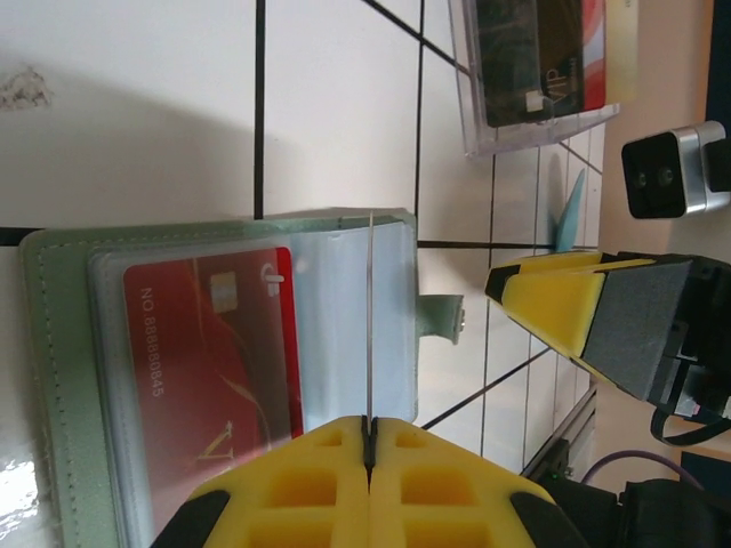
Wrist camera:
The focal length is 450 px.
The Euclidean distance from the surface at column 37, row 297 to the surface at column 249, row 199 measures 2.6 in.
From the camera's viewpoint, the farther of the surface at column 249, row 199 and the surface at column 37, row 297 is the surface at column 249, row 199.
The surface at column 305, row 445 sits 3.0 in from the camera.
Of the surface at column 231, row 356 and the surface at column 583, row 215, the one farther from the camera is the surface at column 583, row 215.
In this image, the depth of the surface at column 627, row 426 is roughly 25.9 in.
